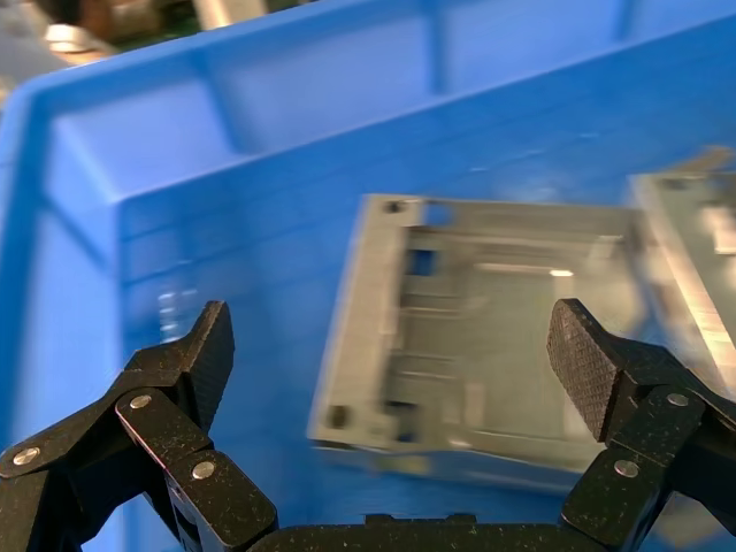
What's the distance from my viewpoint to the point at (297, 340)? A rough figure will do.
around 0.23 metres
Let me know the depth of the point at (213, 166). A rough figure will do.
around 0.30 metres
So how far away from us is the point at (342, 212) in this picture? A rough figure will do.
around 0.27 metres
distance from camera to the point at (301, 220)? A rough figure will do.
around 0.27 metres
